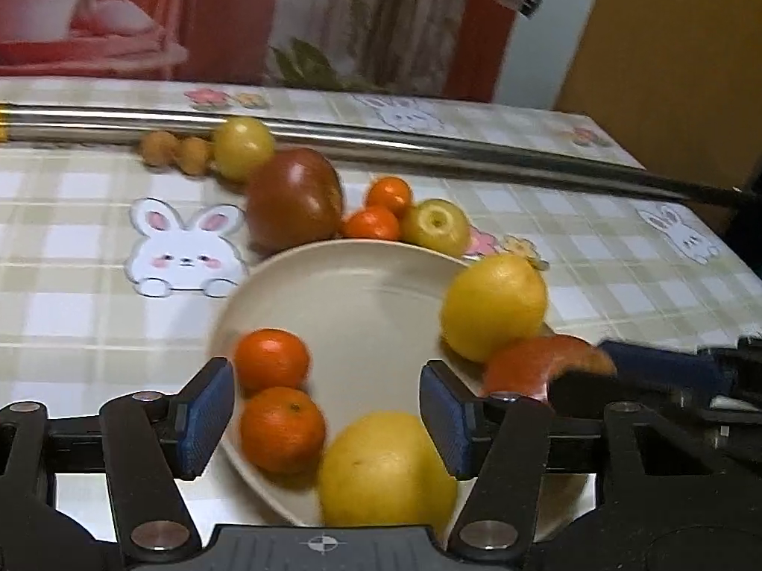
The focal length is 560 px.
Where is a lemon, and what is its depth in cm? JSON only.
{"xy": [492, 304], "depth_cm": 27.1}
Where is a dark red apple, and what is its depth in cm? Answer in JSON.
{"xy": [293, 199], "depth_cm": 31.9}
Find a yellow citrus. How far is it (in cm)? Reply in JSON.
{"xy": [384, 478], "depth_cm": 17.9}
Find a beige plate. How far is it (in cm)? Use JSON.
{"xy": [359, 301], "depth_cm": 32.2}
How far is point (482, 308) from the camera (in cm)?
27.4
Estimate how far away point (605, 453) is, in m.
0.080
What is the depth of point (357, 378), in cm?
28.0
